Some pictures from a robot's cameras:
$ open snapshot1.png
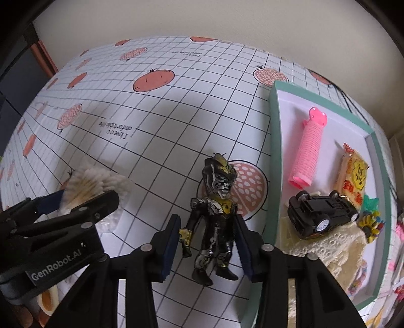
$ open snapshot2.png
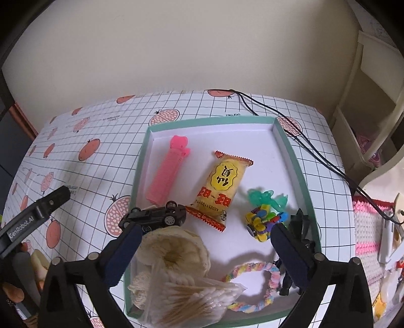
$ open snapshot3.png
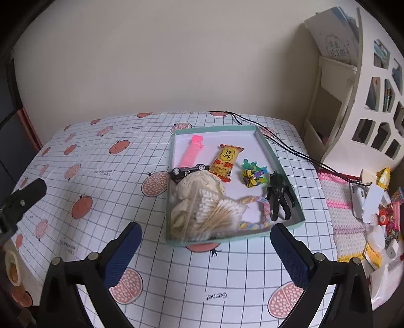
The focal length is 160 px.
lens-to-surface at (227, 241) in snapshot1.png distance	11 cm
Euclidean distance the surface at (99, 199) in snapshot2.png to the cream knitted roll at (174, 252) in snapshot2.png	18 cm
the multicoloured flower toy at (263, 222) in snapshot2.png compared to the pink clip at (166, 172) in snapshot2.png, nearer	the multicoloured flower toy
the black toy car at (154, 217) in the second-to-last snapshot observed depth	15 cm
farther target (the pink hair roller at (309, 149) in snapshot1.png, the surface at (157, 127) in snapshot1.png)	the surface at (157, 127) in snapshot1.png
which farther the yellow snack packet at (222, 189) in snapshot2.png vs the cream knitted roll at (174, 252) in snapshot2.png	the yellow snack packet
